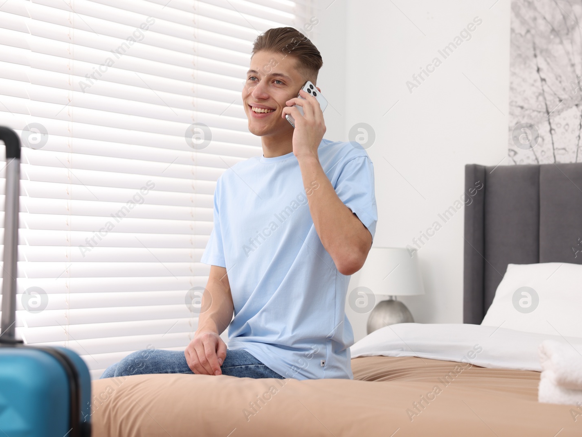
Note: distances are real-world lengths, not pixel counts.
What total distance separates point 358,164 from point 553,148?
1.79m

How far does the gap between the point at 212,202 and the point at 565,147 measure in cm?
184

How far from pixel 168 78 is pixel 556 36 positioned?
6.53 ft

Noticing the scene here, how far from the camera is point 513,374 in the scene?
1536 mm

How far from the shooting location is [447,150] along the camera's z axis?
3.07 metres

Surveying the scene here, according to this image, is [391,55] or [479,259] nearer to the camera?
[479,259]

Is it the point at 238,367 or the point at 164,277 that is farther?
the point at 164,277

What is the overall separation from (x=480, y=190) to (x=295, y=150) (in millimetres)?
1781

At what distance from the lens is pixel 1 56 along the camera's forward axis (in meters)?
2.25

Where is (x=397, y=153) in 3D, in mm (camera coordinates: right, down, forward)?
(667, -405, 3309)

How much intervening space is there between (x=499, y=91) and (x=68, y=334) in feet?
8.20

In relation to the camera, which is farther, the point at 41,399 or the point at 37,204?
the point at 37,204

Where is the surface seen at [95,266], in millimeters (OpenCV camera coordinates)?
(-916, 224, 2453)

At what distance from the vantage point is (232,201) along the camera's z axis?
146 centimetres

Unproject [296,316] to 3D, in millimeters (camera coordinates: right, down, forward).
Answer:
(12, 229, 1227)

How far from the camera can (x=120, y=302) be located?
2.53 m

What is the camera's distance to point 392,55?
338 centimetres

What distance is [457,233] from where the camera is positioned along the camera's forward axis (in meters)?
2.99

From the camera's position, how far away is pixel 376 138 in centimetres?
343

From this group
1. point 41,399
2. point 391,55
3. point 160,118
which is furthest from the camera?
point 391,55

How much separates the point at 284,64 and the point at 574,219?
1.73 m

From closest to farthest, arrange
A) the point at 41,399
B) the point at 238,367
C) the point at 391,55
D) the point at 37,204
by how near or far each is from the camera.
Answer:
the point at 41,399, the point at 238,367, the point at 37,204, the point at 391,55

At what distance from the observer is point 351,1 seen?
3634mm
